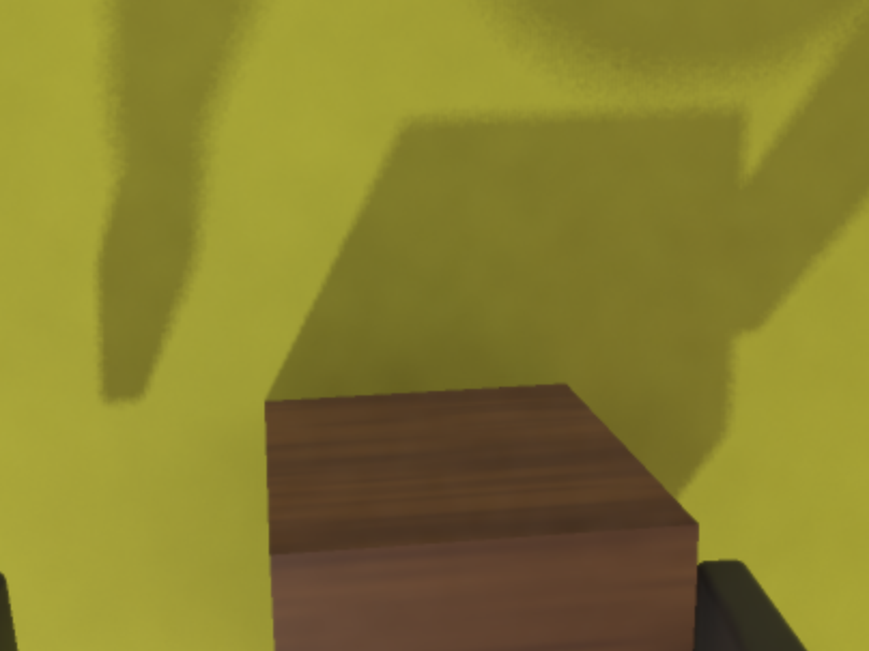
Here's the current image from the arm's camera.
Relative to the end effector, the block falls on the right.
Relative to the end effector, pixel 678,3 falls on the right.
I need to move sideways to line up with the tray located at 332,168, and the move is 0.2 centimetres to the left.
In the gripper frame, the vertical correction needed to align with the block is 1.2 centimetres up.
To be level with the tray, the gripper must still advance 4.4 centimetres.
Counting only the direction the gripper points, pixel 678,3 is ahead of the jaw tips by 5.1 centimetres.
